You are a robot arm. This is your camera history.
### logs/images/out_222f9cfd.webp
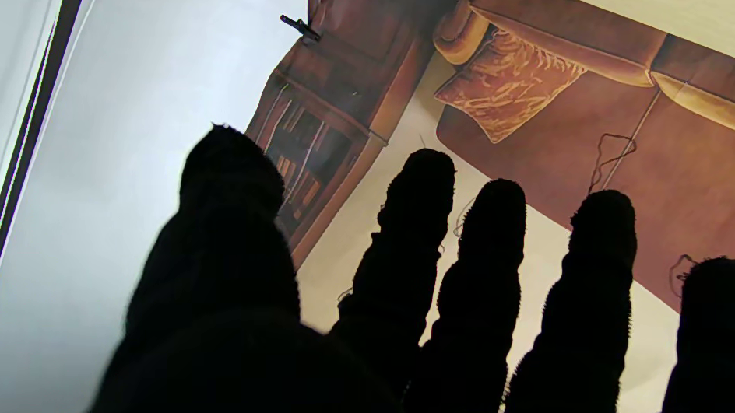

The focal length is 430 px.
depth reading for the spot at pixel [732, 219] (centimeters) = 54.7
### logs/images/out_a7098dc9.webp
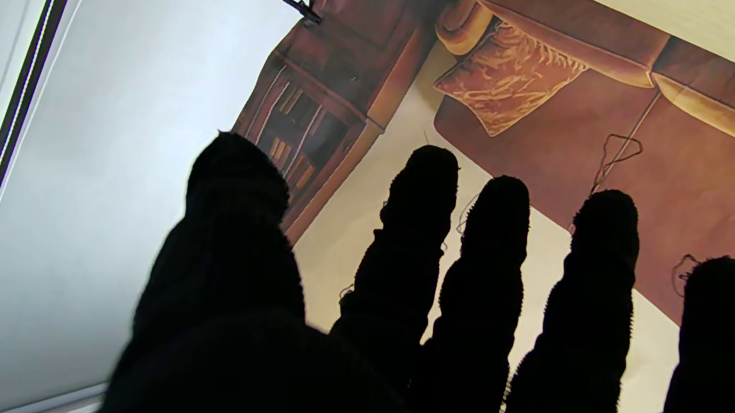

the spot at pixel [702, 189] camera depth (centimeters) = 57.7
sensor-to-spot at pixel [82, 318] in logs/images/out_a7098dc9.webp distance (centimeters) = 163.4
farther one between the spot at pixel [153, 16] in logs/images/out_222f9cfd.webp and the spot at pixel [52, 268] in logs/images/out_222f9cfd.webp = spot at pixel [52, 268] in logs/images/out_222f9cfd.webp
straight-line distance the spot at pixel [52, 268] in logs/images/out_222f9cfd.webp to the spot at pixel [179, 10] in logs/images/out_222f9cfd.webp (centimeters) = 84.9
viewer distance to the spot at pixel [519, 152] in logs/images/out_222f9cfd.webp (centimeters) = 79.4
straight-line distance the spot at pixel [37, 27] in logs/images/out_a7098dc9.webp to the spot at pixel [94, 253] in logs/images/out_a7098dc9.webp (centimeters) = 76.0
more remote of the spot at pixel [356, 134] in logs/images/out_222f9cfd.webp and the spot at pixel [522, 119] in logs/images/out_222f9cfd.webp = spot at pixel [356, 134] in logs/images/out_222f9cfd.webp
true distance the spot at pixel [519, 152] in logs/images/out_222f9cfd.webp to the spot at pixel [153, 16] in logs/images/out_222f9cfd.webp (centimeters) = 87.5
